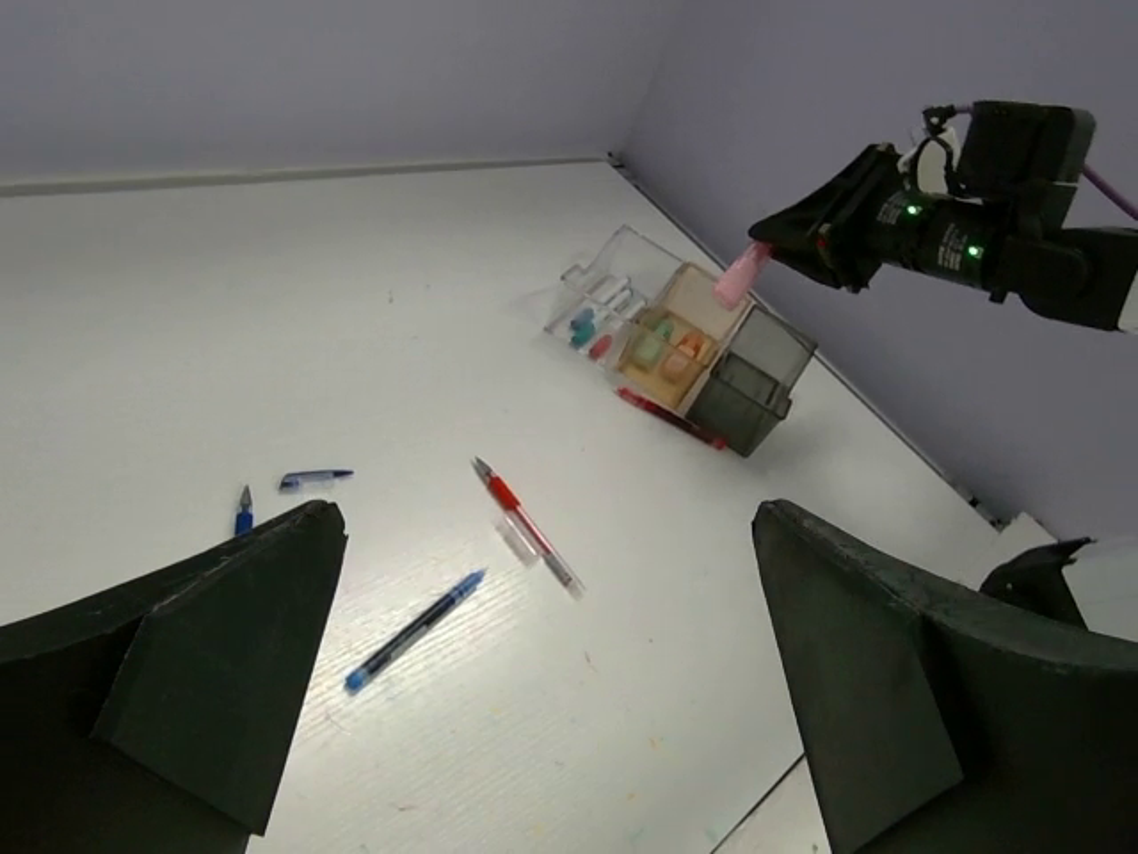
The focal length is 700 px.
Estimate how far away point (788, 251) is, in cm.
60.1
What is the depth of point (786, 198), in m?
0.884
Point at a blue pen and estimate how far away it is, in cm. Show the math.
Pixel: (468, 586)
Edges: (346, 688), (484, 573)
Span in pixels = sqrt((484 - 346)**2 + (688 - 573)**2) = 180 px
True span ~ 11.8 cm
Depth = focal length * true span / span in pixels = 700 * 11.8 / 180 = 45.9 cm
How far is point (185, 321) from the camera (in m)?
0.538
